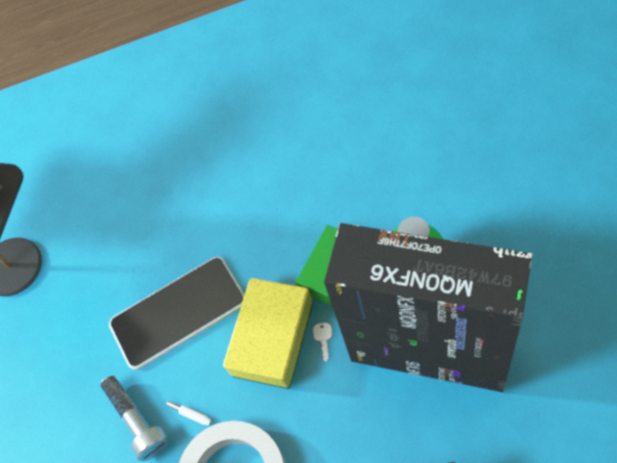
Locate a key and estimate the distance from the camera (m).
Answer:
(323,337), 0.853 m

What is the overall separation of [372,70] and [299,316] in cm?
36.5

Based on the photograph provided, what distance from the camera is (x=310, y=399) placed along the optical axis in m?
0.83

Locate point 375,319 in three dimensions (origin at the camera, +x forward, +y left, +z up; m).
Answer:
(0.695, -0.061, -0.079)

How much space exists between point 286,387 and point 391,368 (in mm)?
114

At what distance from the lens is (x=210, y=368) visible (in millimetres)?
861

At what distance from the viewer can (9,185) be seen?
32.00 inches

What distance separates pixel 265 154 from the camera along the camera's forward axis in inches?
38.61

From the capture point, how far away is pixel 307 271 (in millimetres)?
861

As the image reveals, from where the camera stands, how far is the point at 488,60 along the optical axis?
99.4 centimetres

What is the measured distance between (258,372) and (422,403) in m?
0.17

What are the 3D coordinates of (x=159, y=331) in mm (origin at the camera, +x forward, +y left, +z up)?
(882, 170, -114)

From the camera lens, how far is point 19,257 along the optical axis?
3.141 ft

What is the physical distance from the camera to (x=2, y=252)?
0.96 m

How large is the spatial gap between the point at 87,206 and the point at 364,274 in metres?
0.48
